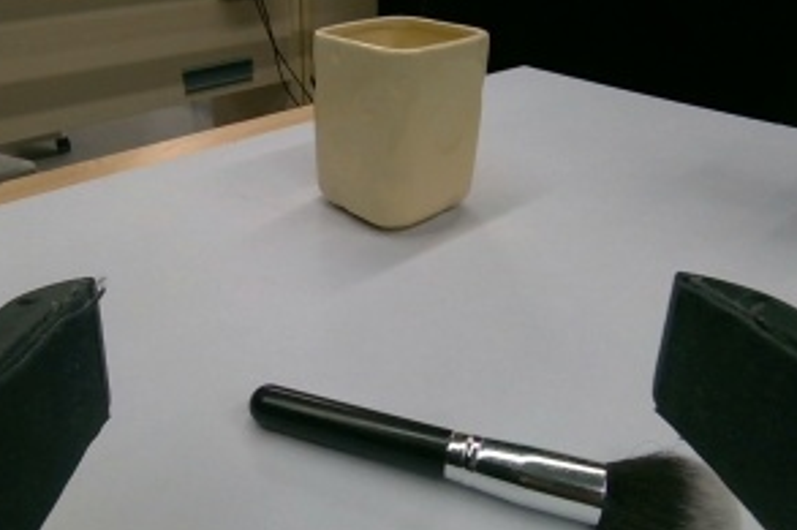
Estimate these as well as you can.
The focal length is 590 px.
Query: Would making a life-size cutout of the cup as large as the silver ferrule really is require scaling it up?
Result: no
Query: Someone told to hand over the right one of the silver ferrule and the cup, as seen in this photo, gives the silver ferrule. Was that wrong?
Result: no
Query: From the camera's view, does putting your hand on the right side of the silver ferrule and pushing move the silver ferrule toward the cup?
Result: yes
Query: When resizing the outline of the cup to match the silver ferrule, would a scale factor above 1 be an error?
Result: yes
Query: If a grayscale depth render shows close things white and distant things black, which would be whiter, the cup or the silver ferrule?
Result: the silver ferrule
Query: If the silver ferrule were picked up and set down right beside the cup, would it have moved mostly away from the camera or toward the camera?
Result: away from the camera
